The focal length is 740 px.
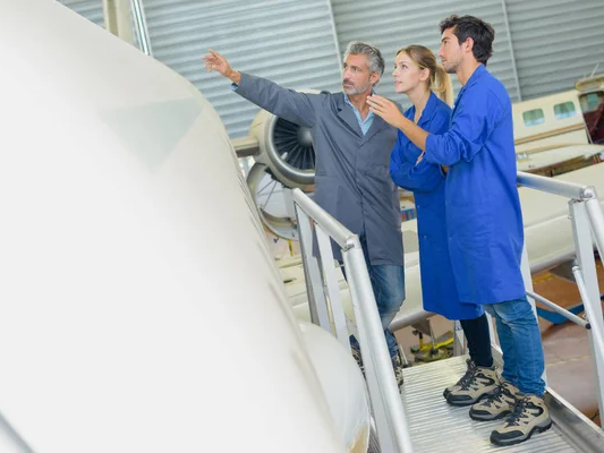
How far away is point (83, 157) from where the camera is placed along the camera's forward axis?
0.87 meters

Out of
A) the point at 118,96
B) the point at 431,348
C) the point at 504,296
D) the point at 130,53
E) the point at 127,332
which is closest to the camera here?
the point at 127,332

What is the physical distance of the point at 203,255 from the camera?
3.02 ft

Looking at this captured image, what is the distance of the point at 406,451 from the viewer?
1.66m

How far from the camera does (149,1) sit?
1469cm

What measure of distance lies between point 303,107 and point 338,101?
18cm

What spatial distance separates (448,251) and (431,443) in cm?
77

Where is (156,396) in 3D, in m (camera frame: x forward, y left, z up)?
(0.73, 0.14, -0.17)

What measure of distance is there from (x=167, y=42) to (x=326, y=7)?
10.7 feet

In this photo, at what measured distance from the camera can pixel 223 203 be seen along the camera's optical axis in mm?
1197

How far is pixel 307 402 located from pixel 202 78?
48.1 feet

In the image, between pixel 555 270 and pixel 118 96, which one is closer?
pixel 118 96

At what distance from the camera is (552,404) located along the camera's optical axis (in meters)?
2.90

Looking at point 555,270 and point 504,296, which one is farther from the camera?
point 555,270

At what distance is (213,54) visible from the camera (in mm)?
3361

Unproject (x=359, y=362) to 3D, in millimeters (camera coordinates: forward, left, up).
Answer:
(3664, -286, -675)

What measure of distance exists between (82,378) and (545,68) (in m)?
16.5

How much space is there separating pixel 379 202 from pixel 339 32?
12562mm

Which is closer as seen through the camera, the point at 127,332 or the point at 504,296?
the point at 127,332

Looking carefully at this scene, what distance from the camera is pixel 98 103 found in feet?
3.32

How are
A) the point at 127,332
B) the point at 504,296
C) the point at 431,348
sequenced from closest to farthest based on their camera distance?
the point at 127,332 < the point at 504,296 < the point at 431,348

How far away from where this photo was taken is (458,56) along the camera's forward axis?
2.80 meters

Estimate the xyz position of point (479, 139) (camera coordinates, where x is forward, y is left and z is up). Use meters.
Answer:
(2.68, -0.64, 0.31)
